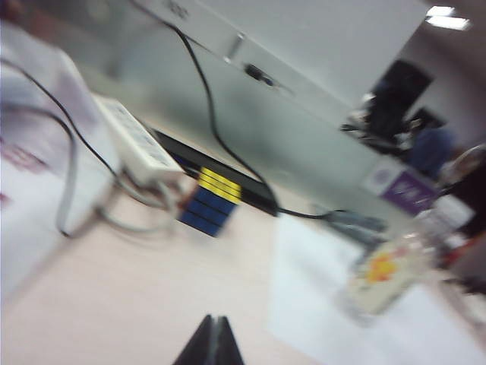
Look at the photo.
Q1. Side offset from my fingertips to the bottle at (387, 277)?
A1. Right: 189 mm.

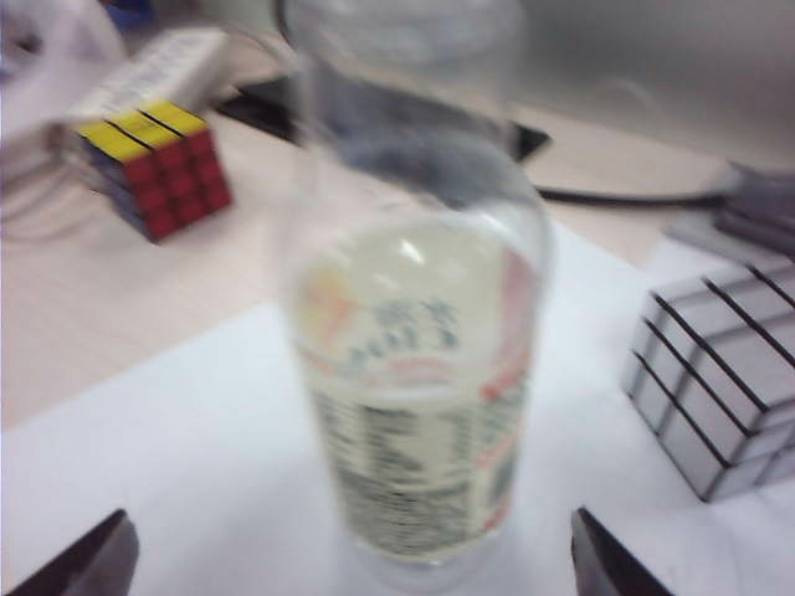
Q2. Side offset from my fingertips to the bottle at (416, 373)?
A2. Right: 11 mm.

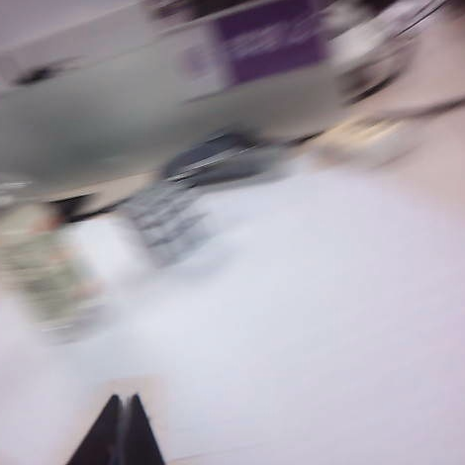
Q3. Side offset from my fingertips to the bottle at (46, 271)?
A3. Left: 89 mm.

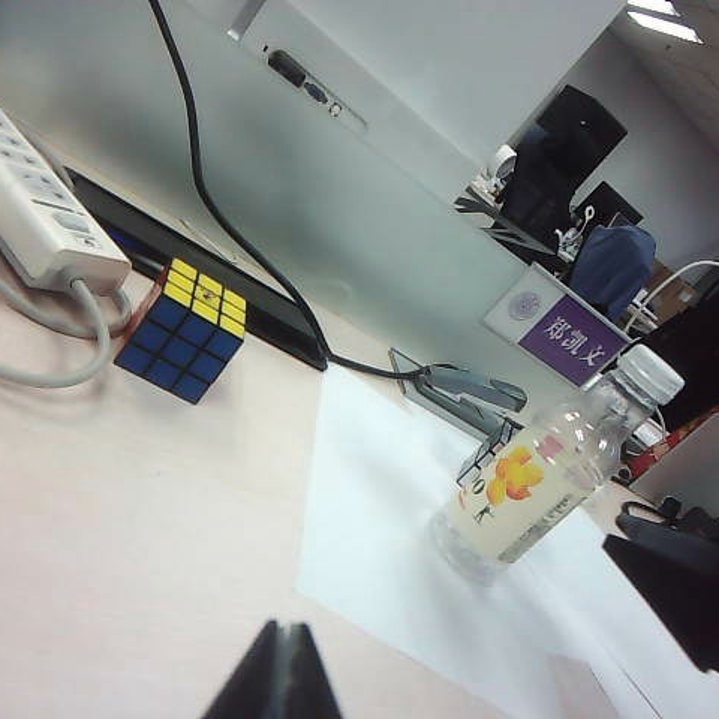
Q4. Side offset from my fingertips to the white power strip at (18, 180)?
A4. Left: 200 mm.

